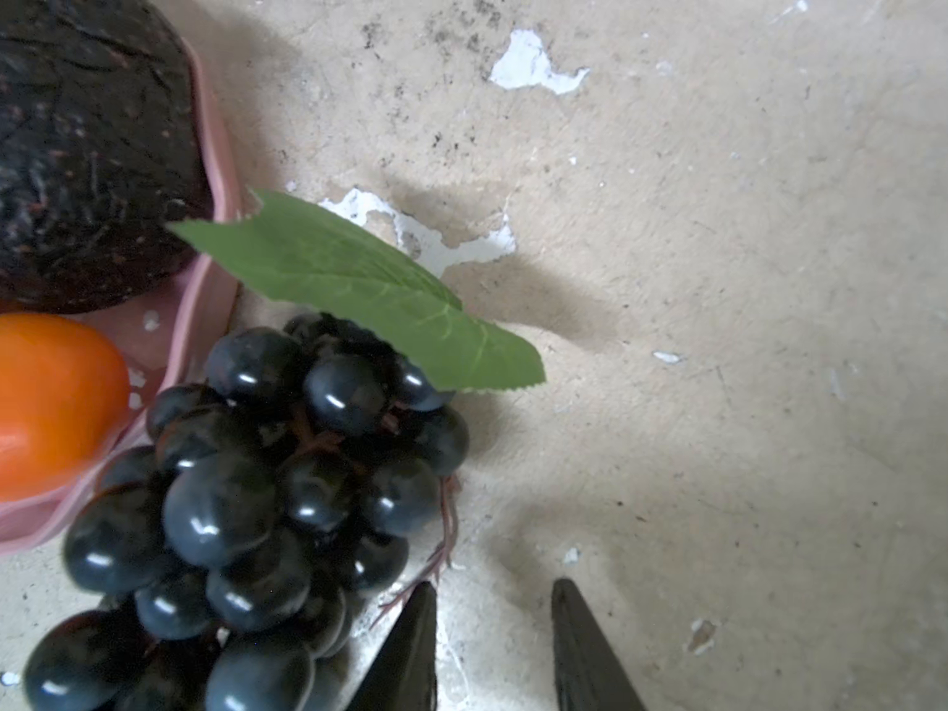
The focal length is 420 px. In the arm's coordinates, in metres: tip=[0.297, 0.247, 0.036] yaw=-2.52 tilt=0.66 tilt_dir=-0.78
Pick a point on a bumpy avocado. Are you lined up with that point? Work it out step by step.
Bumpy avocado: pixel (52, 166)
Going straight down, the gripper lands at: (502, 576)
Offset right in the image: about -0.092 m
Offset up in the image: about 0.089 m
Image right, in the arm's axes = (cos(yaw), sin(yaw)) = (cos(-2.52), sin(-2.52)) = (-0.813, -0.582)
Image up, in the arm's axes = (-sin(yaw), cos(yaw)) = (0.582, -0.813)
Move = offset right * image right + offset up * image up = -0.092 * (-0.813, -0.582) + 0.089 * (0.582, -0.813) = (0.127, -0.019) m
Goal = tip + move = (0.297, 0.247) + (0.127, -0.019) = (0.424, 0.228) m
Distance to move = sqrt(0.127^2 + (-0.019)^2) = 0.128 m
Lined up (within 0.02 m)? 0.128 >= 0.02, so no
